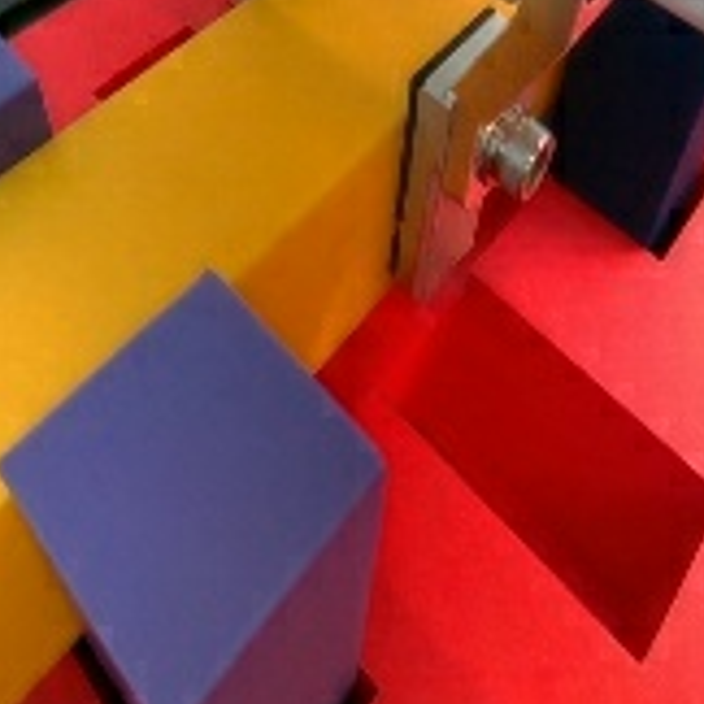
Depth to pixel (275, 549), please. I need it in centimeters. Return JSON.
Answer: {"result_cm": 6.6}
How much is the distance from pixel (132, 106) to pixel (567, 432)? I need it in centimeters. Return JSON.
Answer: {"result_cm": 10.8}
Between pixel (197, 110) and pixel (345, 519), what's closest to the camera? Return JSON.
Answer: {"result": "pixel (345, 519)"}
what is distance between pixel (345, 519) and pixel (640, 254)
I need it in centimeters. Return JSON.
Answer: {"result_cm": 12.1}
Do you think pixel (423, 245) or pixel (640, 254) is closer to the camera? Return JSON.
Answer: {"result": "pixel (423, 245)"}
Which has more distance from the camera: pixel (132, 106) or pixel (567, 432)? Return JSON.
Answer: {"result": "pixel (567, 432)"}
